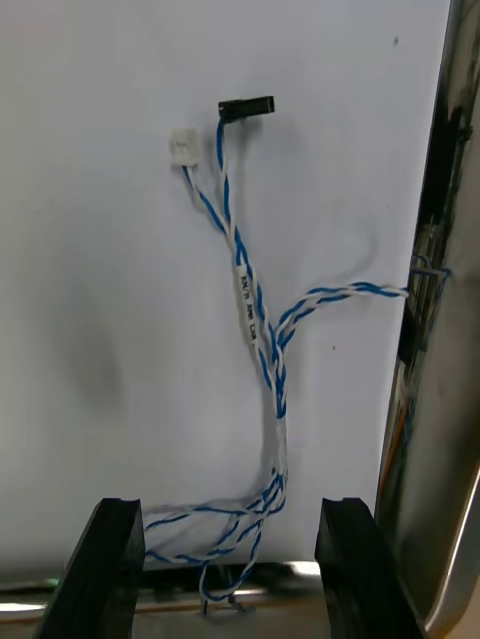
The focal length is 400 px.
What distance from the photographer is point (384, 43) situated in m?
0.092

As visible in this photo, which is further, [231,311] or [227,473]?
[227,473]

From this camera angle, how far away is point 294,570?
6.00 inches

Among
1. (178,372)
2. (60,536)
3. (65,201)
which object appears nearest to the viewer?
(65,201)

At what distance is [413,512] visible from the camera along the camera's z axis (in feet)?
0.426

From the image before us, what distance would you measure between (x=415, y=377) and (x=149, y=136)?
102 mm

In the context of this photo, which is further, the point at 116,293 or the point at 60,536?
the point at 60,536

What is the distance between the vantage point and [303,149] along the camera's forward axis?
0.324 ft

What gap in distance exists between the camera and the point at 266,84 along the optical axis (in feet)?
0.304

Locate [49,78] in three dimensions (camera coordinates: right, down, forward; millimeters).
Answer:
(-41, -55, 89)

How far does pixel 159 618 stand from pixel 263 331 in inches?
4.44

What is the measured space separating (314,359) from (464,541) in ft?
0.222

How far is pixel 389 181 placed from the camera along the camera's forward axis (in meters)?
0.103

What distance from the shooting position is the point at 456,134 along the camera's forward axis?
0.321ft

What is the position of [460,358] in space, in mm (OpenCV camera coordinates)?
(61, 11, 105)

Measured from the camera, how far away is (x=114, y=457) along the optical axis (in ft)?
0.422

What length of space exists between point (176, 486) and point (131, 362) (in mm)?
50

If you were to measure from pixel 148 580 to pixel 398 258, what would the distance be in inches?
5.71

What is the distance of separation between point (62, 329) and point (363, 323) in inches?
3.45

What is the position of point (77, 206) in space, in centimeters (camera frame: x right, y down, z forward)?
(-3.9, -2.9, 9.9)

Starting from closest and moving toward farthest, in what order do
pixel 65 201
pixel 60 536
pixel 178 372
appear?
pixel 65 201, pixel 178 372, pixel 60 536

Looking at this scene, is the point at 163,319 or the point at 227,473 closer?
the point at 163,319

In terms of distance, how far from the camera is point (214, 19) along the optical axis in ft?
0.286
